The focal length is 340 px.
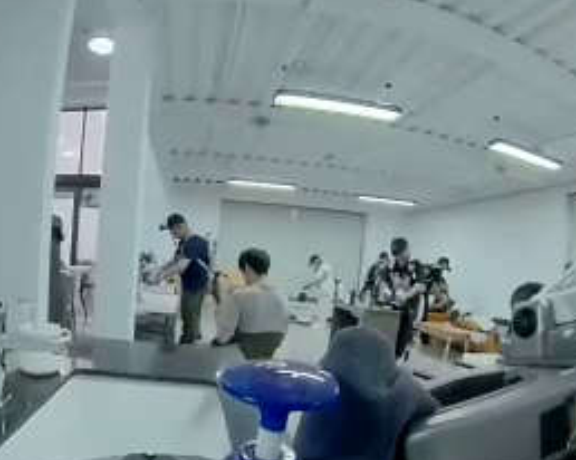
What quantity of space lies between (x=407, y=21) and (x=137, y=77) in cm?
177.4

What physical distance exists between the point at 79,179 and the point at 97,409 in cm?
555.4

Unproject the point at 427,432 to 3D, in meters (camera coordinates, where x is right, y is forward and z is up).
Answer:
(0.061, 0.126, -0.075)

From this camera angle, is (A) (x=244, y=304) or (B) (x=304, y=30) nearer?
(A) (x=244, y=304)

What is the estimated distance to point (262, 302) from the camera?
7.306ft

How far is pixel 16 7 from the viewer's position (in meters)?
0.996

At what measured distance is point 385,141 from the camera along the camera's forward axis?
15.470 feet

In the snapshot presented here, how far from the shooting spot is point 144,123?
1.945 metres

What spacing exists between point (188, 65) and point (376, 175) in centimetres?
324.5

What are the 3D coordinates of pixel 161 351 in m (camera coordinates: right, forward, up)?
(-0.311, 0.791, -0.315)

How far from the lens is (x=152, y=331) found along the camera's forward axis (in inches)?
110.99

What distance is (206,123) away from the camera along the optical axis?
4039mm

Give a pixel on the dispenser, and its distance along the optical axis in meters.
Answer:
[277, 396], 0.102 meters

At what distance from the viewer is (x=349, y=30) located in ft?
8.725

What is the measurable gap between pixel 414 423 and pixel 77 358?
0.730 meters

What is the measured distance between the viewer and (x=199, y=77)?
323.3cm

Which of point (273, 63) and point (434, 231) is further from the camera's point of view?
point (434, 231)

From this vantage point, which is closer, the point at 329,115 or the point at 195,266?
the point at 195,266
